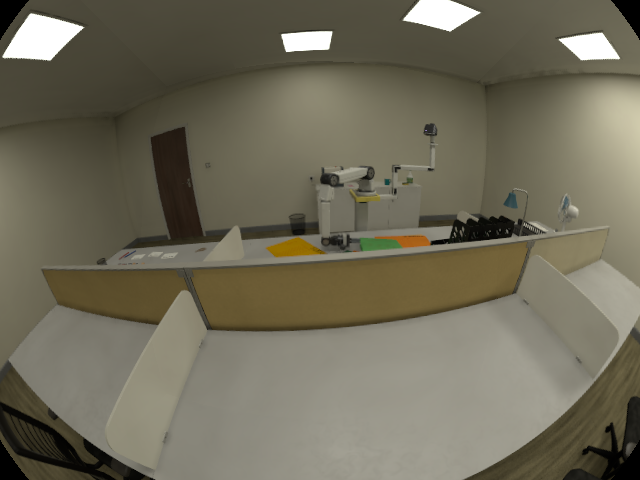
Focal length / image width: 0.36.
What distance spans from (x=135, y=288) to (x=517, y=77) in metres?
4.83

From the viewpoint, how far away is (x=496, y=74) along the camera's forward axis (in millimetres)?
2107

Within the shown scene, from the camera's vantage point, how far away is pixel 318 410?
0.48 m

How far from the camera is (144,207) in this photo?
3.49 meters

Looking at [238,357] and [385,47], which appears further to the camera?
[385,47]

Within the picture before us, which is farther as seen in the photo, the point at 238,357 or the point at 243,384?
the point at 238,357

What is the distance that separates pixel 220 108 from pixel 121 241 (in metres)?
3.13

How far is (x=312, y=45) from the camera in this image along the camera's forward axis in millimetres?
2071

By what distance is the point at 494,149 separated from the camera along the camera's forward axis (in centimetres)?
306.8

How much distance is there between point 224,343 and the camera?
0.70 metres

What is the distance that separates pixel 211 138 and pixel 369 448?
394.9cm

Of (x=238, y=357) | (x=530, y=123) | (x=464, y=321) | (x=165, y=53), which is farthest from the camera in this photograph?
(x=530, y=123)

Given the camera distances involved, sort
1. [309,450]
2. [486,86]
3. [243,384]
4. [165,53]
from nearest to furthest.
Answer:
[309,450]
[243,384]
[165,53]
[486,86]

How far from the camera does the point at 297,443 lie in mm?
388

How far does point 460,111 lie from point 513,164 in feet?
4.28

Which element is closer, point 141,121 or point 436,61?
point 436,61

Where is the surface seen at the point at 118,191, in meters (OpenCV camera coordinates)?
(-3.930, -0.946, 3.135)

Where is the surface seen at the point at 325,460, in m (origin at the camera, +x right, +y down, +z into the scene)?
(0.013, 0.501, 0.344)

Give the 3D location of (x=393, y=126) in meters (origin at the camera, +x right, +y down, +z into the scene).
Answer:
(1.167, -1.803, 3.178)

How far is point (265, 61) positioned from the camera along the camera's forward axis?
2462 millimetres

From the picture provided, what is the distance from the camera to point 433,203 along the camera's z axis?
372.0 cm

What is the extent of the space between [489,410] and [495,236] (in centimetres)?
71.1

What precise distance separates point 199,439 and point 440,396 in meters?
0.65
